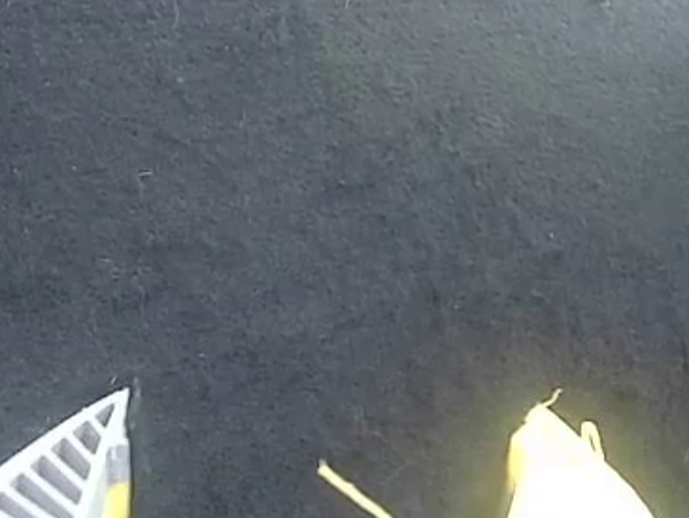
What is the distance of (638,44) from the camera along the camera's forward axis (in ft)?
1.27

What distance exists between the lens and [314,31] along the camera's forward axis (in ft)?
0.99

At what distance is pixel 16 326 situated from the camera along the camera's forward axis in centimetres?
20.9

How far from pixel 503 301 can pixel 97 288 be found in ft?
0.43

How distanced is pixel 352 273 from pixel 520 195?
80 millimetres

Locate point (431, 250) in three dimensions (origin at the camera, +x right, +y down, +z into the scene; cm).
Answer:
(2.8, -0.3, 28.2)

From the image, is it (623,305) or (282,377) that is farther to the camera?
(623,305)

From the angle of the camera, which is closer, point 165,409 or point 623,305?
point 165,409

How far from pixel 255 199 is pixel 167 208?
29 millimetres

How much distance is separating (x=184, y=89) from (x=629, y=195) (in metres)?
0.17

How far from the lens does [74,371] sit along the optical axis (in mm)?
211

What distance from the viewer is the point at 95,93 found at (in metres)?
0.25

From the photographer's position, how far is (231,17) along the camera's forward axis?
0.29 metres

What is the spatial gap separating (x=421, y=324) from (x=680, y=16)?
0.23 meters

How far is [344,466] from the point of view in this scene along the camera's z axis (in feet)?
0.77

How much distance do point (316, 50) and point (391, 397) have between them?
124 mm

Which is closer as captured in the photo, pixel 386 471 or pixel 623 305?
pixel 386 471

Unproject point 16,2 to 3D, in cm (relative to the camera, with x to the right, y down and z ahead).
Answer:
(-9.9, -7.8, 25.2)

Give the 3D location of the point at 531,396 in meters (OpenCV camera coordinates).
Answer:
(0.057, 0.042, 0.274)

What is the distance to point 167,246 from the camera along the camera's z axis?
0.783 ft

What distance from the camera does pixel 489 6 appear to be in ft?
1.16
